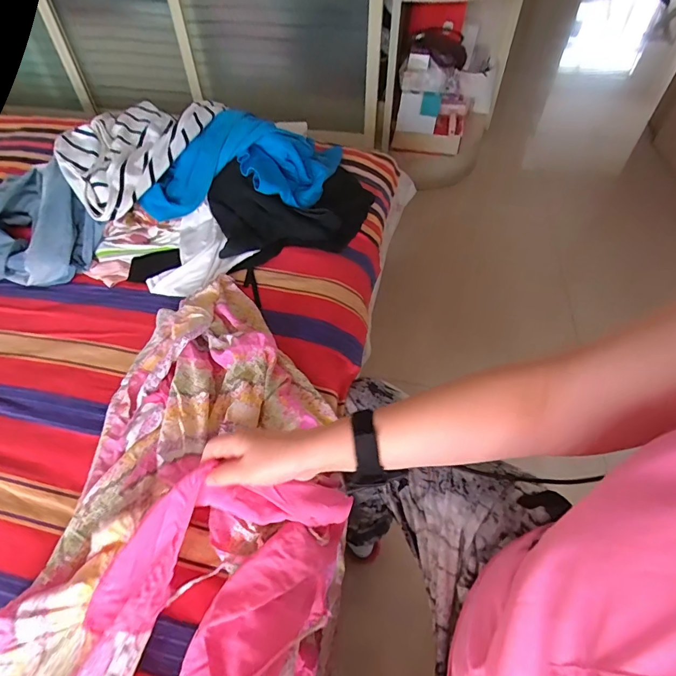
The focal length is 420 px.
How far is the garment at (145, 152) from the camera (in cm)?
85.6
